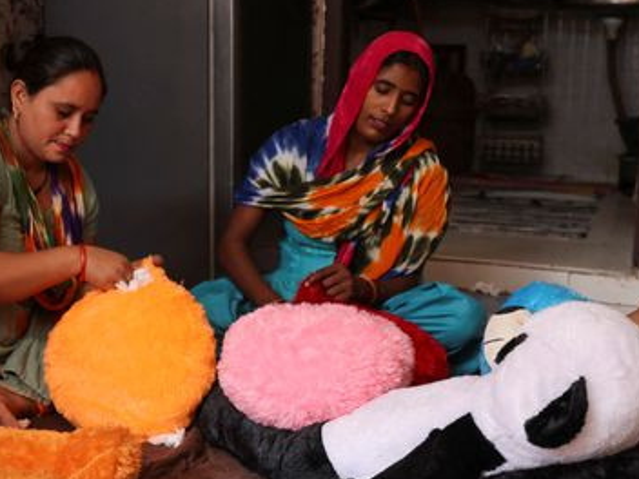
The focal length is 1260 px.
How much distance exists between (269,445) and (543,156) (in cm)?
470

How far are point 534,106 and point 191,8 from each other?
10.7 feet

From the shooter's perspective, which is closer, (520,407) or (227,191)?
(520,407)

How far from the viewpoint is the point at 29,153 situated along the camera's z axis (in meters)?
2.54

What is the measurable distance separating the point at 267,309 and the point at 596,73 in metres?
4.55

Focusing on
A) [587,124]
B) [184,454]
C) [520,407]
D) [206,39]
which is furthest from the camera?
[587,124]

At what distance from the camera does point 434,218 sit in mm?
2988

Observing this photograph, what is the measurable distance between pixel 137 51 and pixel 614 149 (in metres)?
3.49

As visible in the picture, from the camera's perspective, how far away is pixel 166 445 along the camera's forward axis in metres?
2.20

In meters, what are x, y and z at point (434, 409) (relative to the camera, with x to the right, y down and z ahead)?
(0.17, 0.26, 1.95)

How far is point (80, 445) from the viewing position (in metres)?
1.98

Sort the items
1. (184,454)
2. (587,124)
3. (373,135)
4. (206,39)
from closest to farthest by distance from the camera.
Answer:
(184,454) < (373,135) < (206,39) < (587,124)

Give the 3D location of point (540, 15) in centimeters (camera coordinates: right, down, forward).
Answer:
(106, -110, 646)

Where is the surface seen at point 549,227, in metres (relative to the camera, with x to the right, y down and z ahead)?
(0.85, -0.04, 4.93)

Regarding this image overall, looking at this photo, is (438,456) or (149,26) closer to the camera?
(438,456)

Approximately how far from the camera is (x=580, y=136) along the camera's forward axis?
6524 mm

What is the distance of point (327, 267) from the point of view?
9.23 ft

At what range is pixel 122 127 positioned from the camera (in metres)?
3.62

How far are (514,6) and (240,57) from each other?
319cm

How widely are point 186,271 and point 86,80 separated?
1193mm

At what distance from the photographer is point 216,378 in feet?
7.46

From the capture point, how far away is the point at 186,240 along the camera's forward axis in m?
3.55
